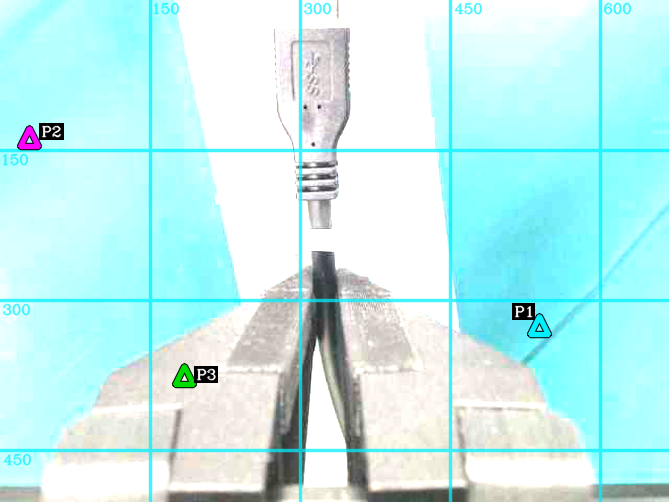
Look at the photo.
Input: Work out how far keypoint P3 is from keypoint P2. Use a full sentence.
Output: The actual distance between keypoint P3 and keypoint P2 is close to 119 mm.
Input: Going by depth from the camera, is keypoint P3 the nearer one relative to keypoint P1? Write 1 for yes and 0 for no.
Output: 1
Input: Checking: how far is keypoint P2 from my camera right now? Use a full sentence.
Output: The camera's distance to keypoint P2 comes out to 183 mm.
